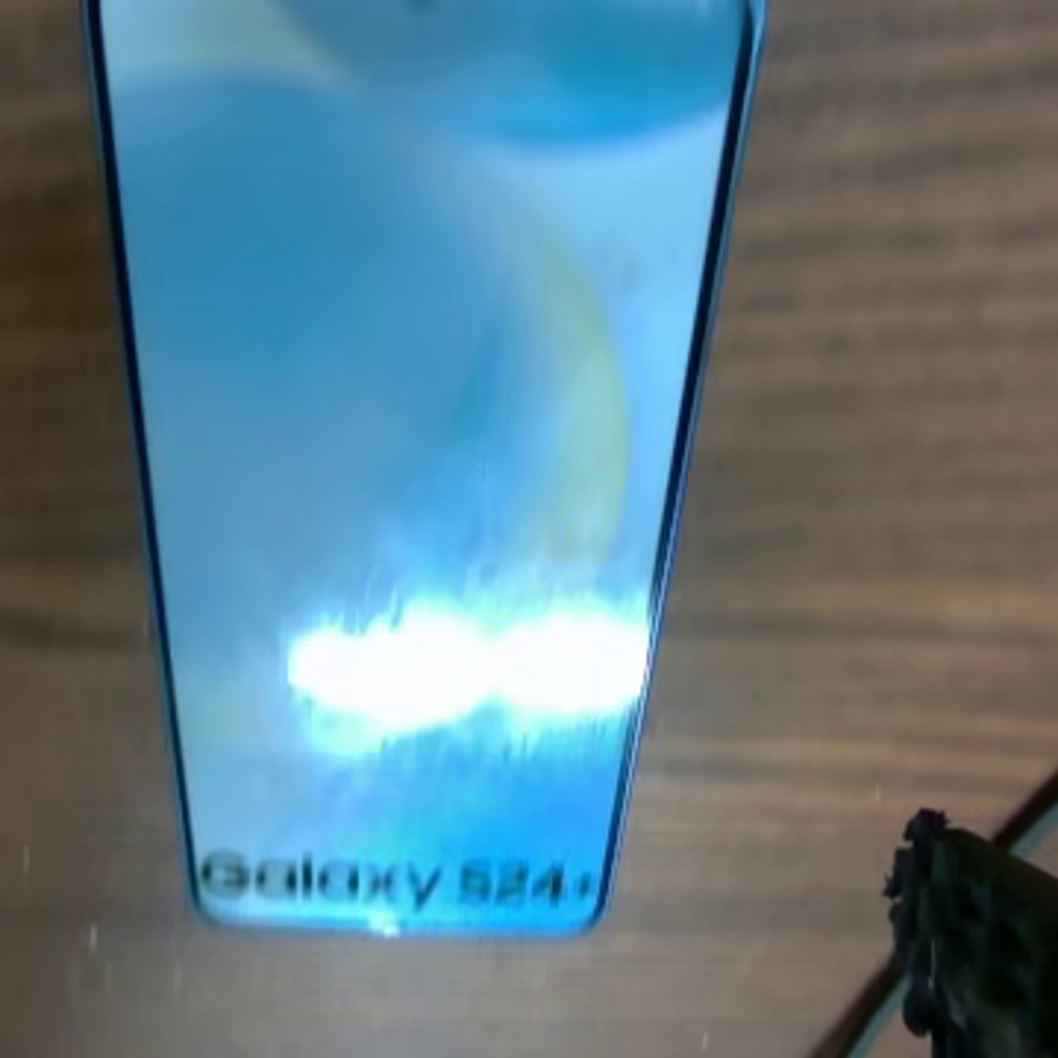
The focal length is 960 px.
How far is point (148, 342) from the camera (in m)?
0.12
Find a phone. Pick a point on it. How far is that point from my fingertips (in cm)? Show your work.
Where the fingertips would meet: at (446, 869), depth ≈ 9.5 cm
Phone: at (424, 177), depth ≈ 11.1 cm
Forward = object depth - fingertip depth = 11.1 - 9.5 = 1.6 cm
Right of the fingertips ≈ -0.3 cm
Down from the fingertips ≈ -7.5 cm
Total distance = √(forward² + right² + down²) = √(1.6² + (-0.3)² + (-7.5)²) = 7.7 cm
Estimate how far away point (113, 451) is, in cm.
13.7
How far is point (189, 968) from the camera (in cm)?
19.0
